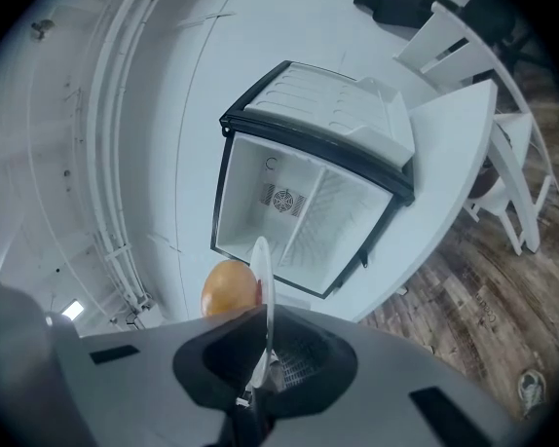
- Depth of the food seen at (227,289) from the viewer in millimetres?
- From where the picture was taken, the food seen at (227,289) is about 131 mm away.
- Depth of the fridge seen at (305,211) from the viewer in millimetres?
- From where the picture was taken, the fridge seen at (305,211) is about 418 mm away.
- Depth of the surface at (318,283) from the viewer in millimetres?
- From where the picture was taken, the surface at (318,283) is about 489 mm away.
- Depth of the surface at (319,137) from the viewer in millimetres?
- From where the picture was taken, the surface at (319,137) is about 267 mm away.
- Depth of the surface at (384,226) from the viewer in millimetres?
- From where the picture was taken, the surface at (384,226) is about 357 mm away.
